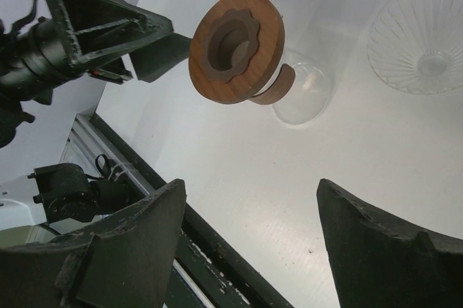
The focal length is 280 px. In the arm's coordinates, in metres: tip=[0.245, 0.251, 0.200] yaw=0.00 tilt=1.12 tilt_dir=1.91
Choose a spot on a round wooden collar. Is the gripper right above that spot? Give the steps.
Round wooden collar: pixel (232, 46)
Where the gripper would land: (351, 186)
Error right in the picture ≈ -0.068 m
Error up in the picture ≈ 0.130 m
Picture right, in the arm's axes = (cos(yaw), sin(yaw)) = (cos(0.00), sin(0.00)) = (1.000, 0.000)
Picture up, in the arm's axes = (-sin(yaw), cos(yaw)) = (0.000, 1.000)
Move = error right · picture right + error up · picture up = -0.068 · (1.000, 0.000) + 0.130 · (0.000, 1.000) = (-0.068, 0.130) m
Target = tip + move = (0.245, 0.251) + (-0.068, 0.130) = (0.177, 0.381) m
Distance to move = √((-0.068)² + 0.130²) = 0.147 m
Lined up (within 0.02 m)? 0.147 ≥ 0.02, so no
